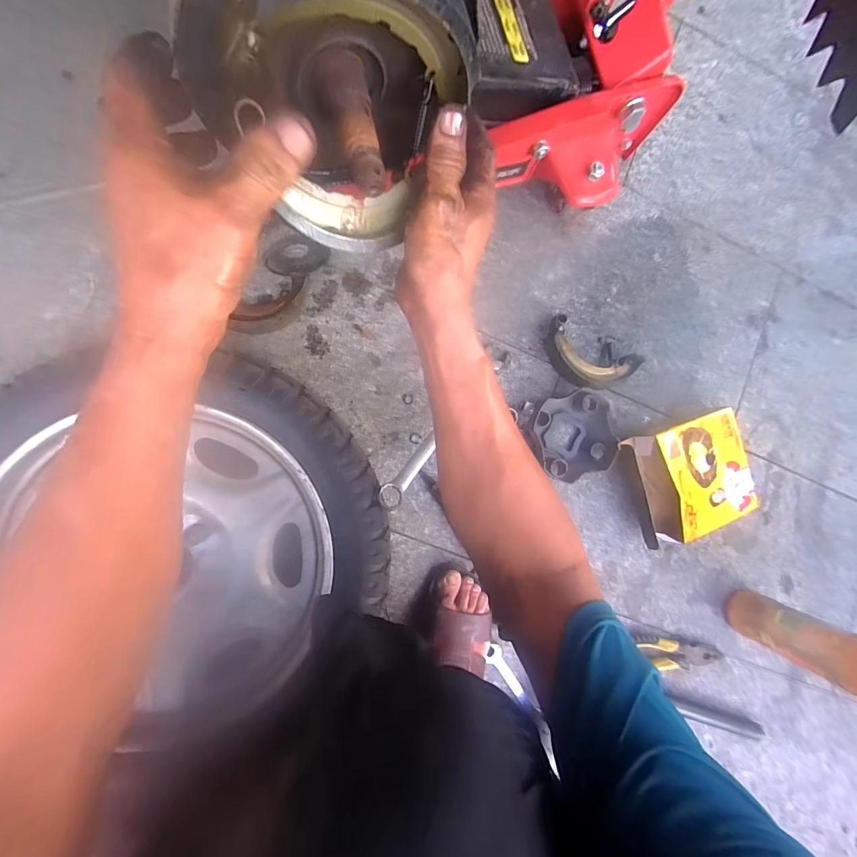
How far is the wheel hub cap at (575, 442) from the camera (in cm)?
55.7
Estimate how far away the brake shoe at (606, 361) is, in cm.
56.3
